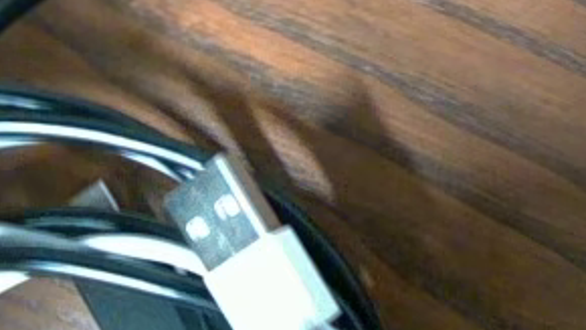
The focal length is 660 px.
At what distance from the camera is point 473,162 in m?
0.115

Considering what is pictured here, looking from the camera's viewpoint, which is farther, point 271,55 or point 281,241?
point 271,55

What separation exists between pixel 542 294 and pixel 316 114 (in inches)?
2.06

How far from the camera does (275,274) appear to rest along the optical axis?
92 mm

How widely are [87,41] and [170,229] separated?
0.047 metres

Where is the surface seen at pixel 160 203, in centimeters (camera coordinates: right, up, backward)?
(-2.4, -0.7, -12.6)

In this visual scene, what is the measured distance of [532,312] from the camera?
11.1cm

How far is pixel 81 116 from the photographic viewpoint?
0.356 feet

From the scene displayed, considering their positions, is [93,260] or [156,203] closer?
[93,260]

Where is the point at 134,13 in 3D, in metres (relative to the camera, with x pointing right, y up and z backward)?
(-0.030, 0.029, -0.131)

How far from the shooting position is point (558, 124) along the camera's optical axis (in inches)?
4.45

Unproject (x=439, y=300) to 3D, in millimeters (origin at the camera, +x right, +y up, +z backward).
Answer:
(26, -24, -114)

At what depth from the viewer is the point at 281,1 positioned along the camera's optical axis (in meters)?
0.126

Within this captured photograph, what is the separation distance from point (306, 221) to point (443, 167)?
1.09 inches

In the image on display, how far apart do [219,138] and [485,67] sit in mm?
51

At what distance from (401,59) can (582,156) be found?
0.037 metres

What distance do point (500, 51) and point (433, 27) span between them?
0.042ft

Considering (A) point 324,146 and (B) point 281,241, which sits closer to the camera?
(B) point 281,241

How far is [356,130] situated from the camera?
0.395 ft

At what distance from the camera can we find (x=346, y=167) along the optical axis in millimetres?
120

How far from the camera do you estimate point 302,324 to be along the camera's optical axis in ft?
0.299
